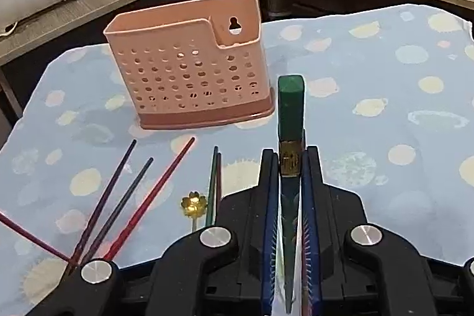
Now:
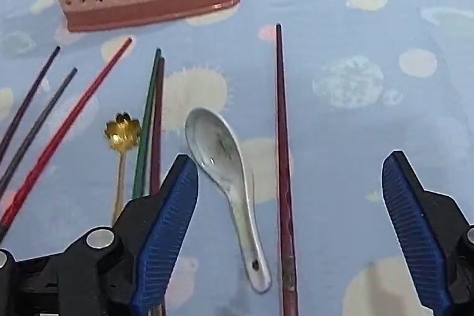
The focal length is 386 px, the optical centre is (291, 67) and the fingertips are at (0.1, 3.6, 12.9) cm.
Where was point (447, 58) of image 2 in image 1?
[422, 149]
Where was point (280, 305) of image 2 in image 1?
[300, 311]
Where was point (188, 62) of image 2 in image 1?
[239, 156]
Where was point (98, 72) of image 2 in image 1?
[171, 162]
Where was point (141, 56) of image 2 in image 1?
[202, 151]
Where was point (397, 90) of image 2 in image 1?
[385, 175]
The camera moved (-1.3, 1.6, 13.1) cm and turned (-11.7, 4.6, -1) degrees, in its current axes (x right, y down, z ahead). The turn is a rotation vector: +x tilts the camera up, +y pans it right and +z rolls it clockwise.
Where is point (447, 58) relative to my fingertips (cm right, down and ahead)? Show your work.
In image 1: (422, 149)
Lens distortion: small
With the camera's turn undone = (422, 149) rotated by (11.7, -4.6, 1) degrees = (385, 70)
Parallax in x = 385 - 447 = -62 px
Pixels from centre = 385 - 291 = 94 px
Depth = (focal length · move right - pixels from centre · move ahead) / parallax = (386 · (-1.3) - 94 · 13.1) / (-62) = (-501.8 - 1231.4) / (-62) = -1733.2 / (-62) = 28.0 cm
Right of the camera ≈ 11.9 cm
Down from the camera ≈ -0.7 cm
Offset = (right, down, depth) - fingertips = (11.9, -0.7, 28.0) - (0.1, 3.6, 12.9) = (11.8, -4.3, 15.1) cm
Would the fingertips close on that exact spot? no
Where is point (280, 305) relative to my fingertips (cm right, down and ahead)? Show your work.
In image 1: (300, 311)
Lens distortion: too large to triangulate
Estimated depth ≈ 17.4 cm
Right of the camera ≈ -0.6 cm
Down from the camera ≈ 12.4 cm
Offset = (right, down, depth) - fingertips = (-0.6, 12.4, 17.4) - (0.1, 3.6, 12.9) = (-0.7, 8.8, 4.5) cm
Would the fingertips close on that exact spot? no
